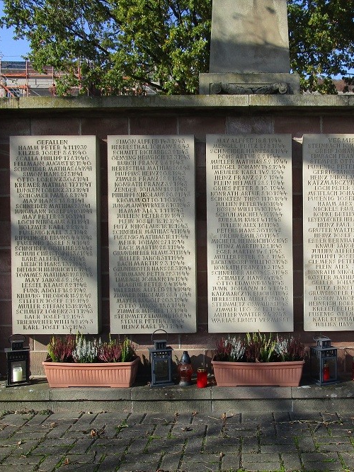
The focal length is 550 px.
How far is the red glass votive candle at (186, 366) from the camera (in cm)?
473.8
